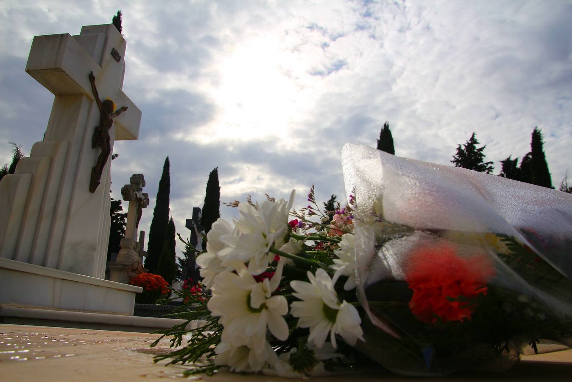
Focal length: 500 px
The bouquet of flowers near (x=150, y=287) and pixel (x=543, y=272) sit about 319 cm from each other.
From the viewpoint, the crucified jesus figure near (x=101, y=133) is farther than pixel (x=258, y=327) by approximately 178 cm.
A straight line from the crucified jesus figure near (x=101, y=133) to pixel (x=262, y=318) would be 211 cm long.
The bouquet of flowers near (x=150, y=287) sits deeper in the scene than pixel (x=543, y=272), by 271 cm.
The photo places pixel (x=262, y=318) at a depth of 104 cm.
